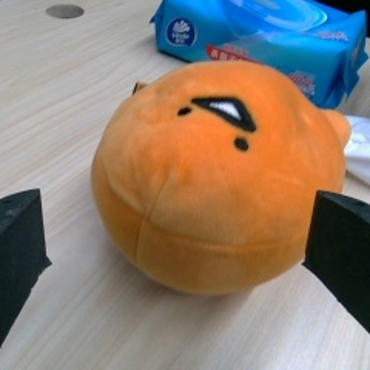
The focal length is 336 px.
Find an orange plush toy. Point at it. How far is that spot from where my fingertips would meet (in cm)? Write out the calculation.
Where the fingertips would meet: pixel (175, 207), depth ~ 11.4 cm
Orange plush toy: pixel (216, 173), depth ~ 12.2 cm
Forward = object depth - fingertip depth = 12.2 - 11.4 = 0.8 cm
Right of the fingertips ~ 1.6 cm
Down from the fingertips ~ -1.2 cm
Distance = sqrt(forward**2 + right**2 + down**2) = sqrt(0.8**2 + 1.6**2 + (-1.2)**2) = 2.2 cm
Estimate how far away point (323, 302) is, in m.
0.194
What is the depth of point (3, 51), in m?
0.357
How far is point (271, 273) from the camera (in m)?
0.141
